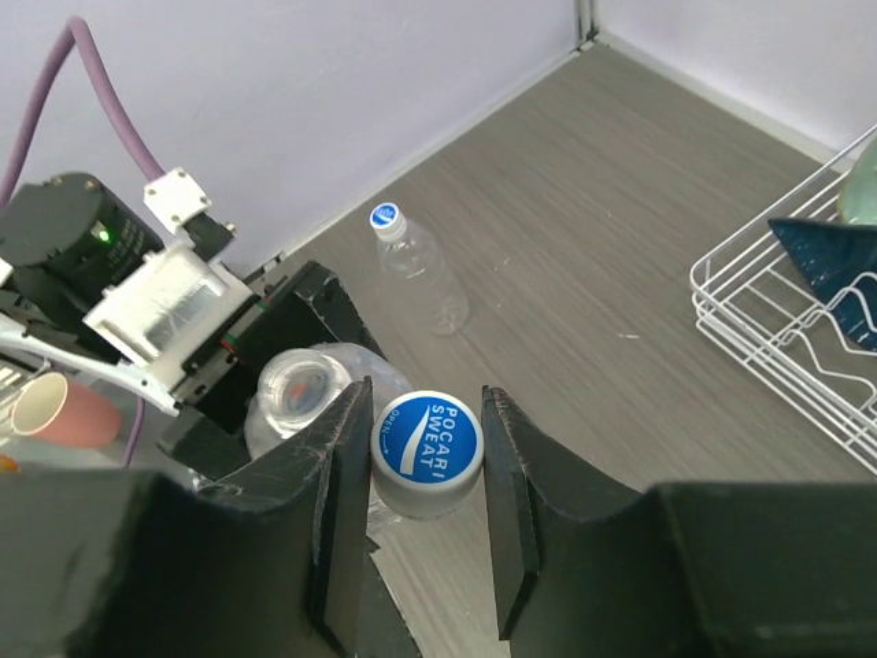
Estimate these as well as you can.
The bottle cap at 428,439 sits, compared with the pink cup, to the right in the photo.
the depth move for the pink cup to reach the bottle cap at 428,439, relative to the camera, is closer
